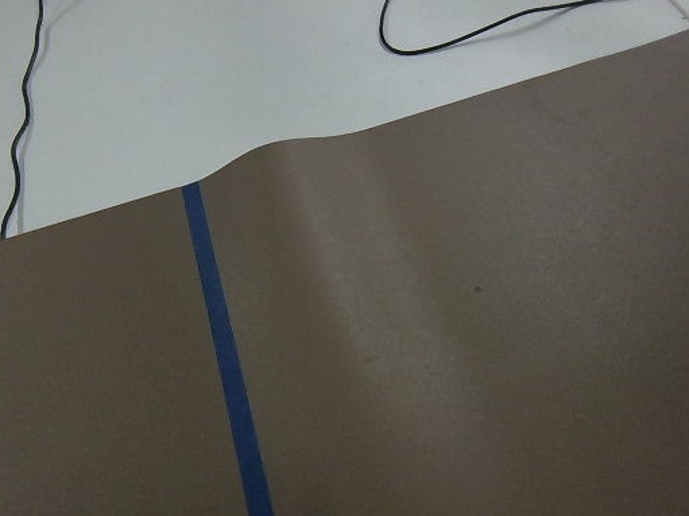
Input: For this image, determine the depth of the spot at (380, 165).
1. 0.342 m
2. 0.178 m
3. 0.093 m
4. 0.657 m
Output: 1
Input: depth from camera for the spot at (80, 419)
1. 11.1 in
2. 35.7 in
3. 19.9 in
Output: 1
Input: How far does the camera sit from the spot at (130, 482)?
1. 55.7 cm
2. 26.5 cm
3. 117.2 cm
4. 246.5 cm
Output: 2
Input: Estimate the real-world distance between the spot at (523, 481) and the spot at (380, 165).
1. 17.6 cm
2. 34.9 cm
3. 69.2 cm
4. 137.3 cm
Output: 1
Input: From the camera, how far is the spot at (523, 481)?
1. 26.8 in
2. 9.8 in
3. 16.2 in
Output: 2
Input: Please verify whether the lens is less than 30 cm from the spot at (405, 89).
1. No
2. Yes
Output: 1
